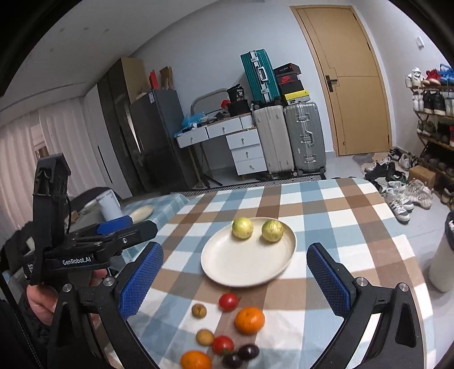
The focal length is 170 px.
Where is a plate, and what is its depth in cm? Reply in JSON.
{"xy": [234, 262], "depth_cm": 34.2}
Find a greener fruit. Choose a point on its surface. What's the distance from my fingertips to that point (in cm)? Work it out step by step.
Where the fingertips would meet: at (236, 244), depth ≈ 12.9 cm
Greener fruit: at (241, 226), depth ≈ 38.2 cm
Ahead = object depth - fingertip depth = 38.2 - 12.9 = 25.3 cm
Right of the fingertips ≈ 1.4 cm
Down from the fingertips ≈ 2.9 cm
Straight-line distance = √(ahead² + right² + down²) = √(25.3² + 1.4² + 2.9²) = 25.5 cm
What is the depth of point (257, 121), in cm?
165.6
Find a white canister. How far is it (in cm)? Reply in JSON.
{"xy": [111, 209], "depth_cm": 96.5}
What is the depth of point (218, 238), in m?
0.405
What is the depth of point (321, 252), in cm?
9.3
